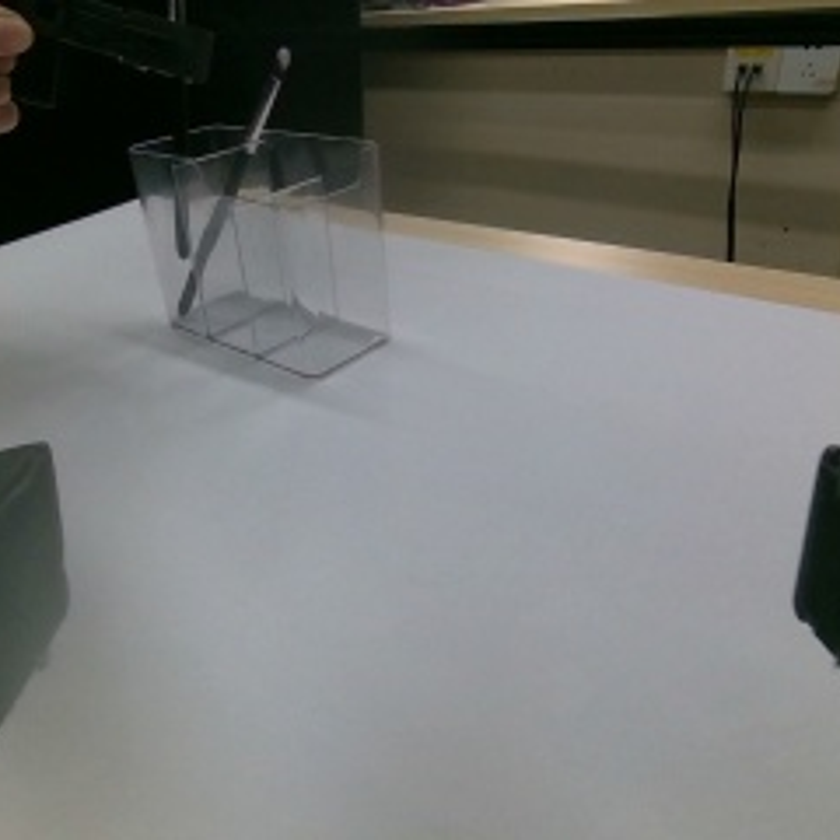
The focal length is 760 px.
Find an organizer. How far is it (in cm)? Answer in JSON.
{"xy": [295, 246], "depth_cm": 33.3}
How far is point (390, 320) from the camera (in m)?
0.420
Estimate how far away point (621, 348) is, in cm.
36.6
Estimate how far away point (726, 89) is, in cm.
130.4
